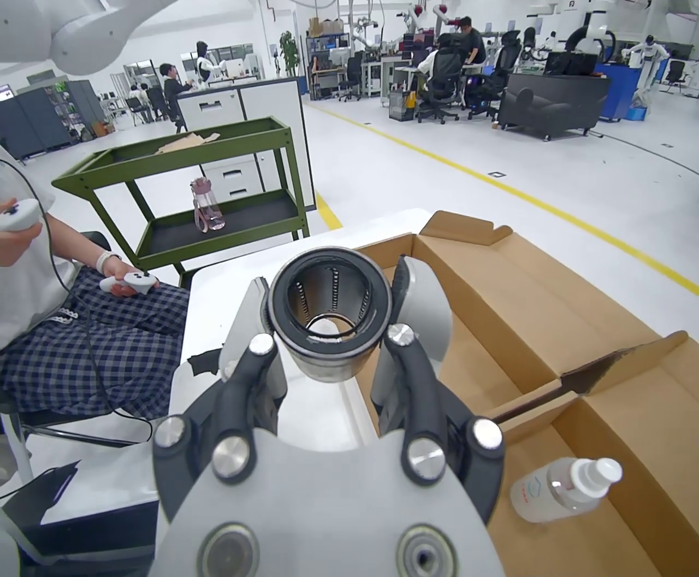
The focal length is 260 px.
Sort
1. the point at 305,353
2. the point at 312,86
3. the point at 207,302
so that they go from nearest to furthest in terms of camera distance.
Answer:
the point at 305,353, the point at 207,302, the point at 312,86

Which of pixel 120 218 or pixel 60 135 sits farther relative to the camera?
pixel 60 135

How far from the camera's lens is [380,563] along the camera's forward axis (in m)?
0.042

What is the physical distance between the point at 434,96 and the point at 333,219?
323.1 centimetres

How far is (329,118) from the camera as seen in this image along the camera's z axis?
4640 mm

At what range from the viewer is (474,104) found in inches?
149.62

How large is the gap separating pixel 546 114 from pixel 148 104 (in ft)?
21.302

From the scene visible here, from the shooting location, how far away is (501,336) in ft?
1.095

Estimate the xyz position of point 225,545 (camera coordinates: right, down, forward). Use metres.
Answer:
(-0.021, 0.048, 0.044)

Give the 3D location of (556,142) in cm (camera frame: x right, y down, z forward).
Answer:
(262.4, -163.6, 294.2)

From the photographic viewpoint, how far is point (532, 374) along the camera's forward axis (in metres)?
0.295

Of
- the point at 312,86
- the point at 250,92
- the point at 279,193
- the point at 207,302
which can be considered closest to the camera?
the point at 207,302

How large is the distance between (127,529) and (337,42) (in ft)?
23.082

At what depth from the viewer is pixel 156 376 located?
1.811ft

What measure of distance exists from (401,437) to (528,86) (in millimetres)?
4324

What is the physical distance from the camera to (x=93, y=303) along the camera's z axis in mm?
598

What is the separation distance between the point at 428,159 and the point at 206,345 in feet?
9.545

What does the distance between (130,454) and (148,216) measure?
37.47 inches

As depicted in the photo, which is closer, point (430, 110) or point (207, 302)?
point (207, 302)

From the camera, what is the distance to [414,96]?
386.0 centimetres

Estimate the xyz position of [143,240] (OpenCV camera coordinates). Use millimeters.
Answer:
(-763, -148, 995)

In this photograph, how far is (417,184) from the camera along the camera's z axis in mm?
2265

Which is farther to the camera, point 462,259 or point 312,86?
point 312,86
